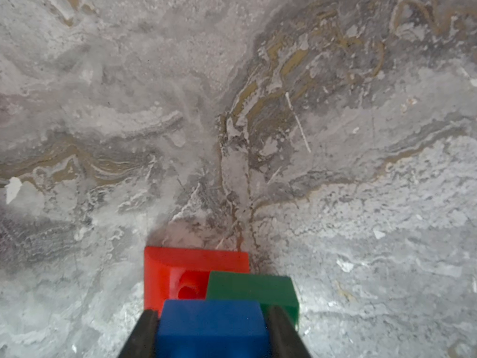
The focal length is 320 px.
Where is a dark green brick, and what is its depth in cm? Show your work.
Pixel: (278, 290)
Edges: (209, 276), (298, 303)
Span in the image = sqrt((298 - 209)**2 + (303 - 276)**2) = 93 px
Physical span ~ 3.3 cm
Depth = focal length * physical span / span in the image = 320 * 3.3 / 93 = 11.4 cm
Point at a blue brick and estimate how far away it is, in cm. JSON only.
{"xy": [212, 345], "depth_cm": 7.8}
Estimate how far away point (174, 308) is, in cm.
8.6
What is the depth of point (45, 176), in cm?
15.0
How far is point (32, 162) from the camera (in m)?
0.150
